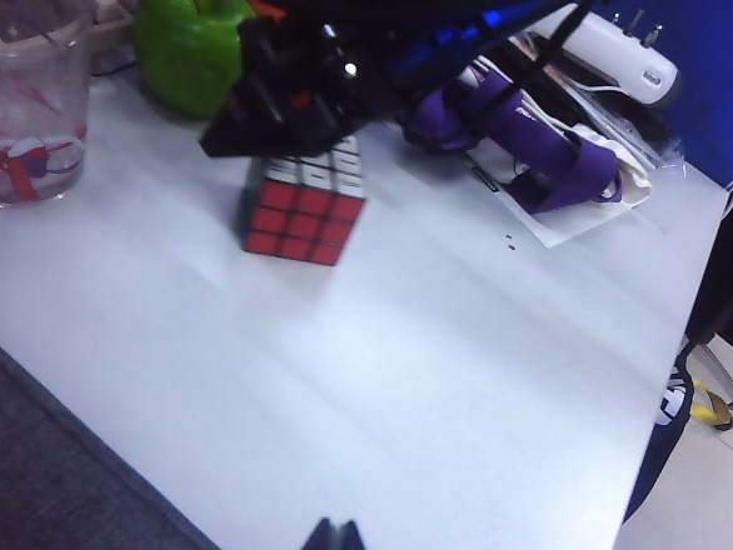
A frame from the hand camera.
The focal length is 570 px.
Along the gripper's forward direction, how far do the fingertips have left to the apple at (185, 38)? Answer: 29.3cm ahead.
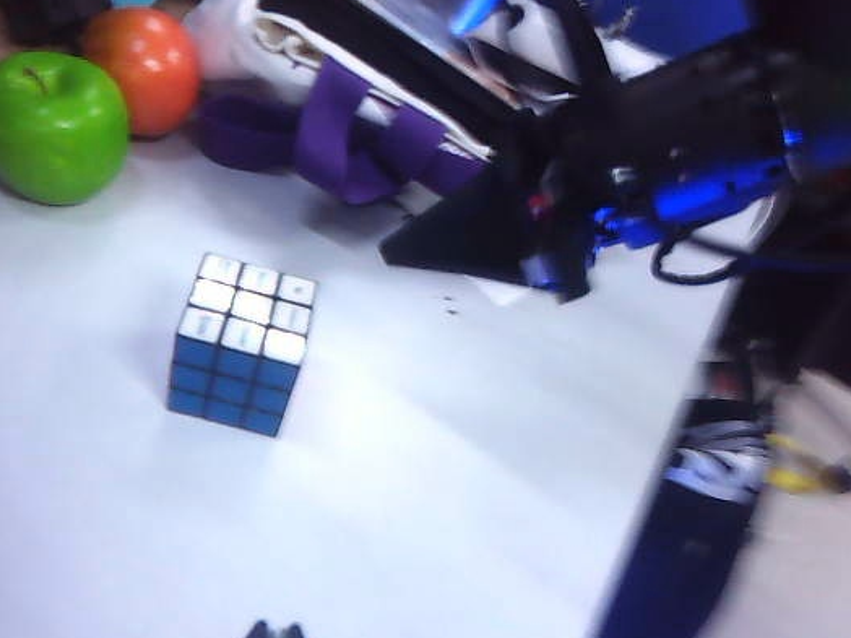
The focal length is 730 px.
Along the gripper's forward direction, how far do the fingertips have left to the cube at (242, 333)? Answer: 21.7cm ahead.
